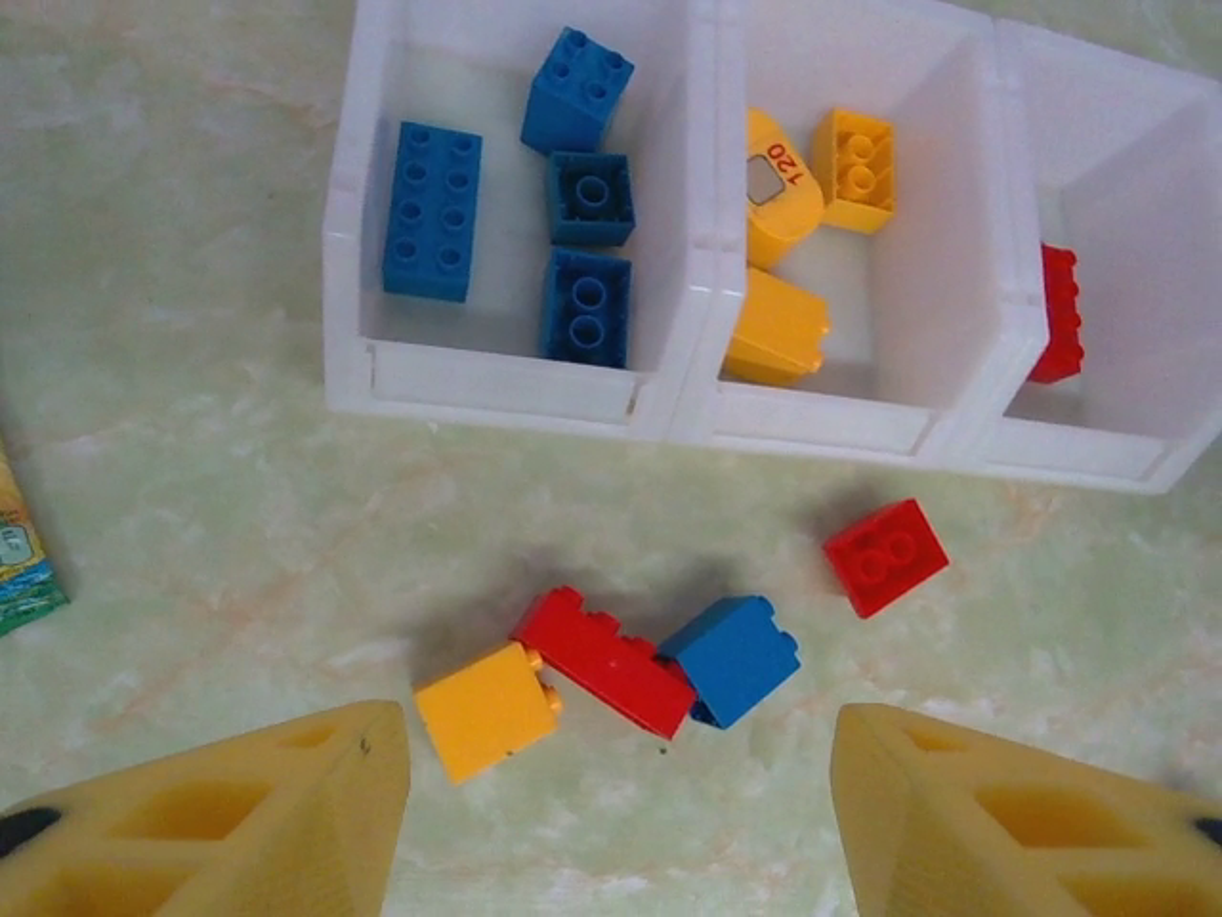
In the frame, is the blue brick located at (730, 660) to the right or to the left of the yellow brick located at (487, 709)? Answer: Right
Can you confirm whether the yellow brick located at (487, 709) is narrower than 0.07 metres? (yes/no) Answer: Yes
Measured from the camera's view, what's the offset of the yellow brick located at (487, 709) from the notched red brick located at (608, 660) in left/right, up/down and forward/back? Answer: 0.039 metres to the left, 0.013 metres down, 0.014 metres back
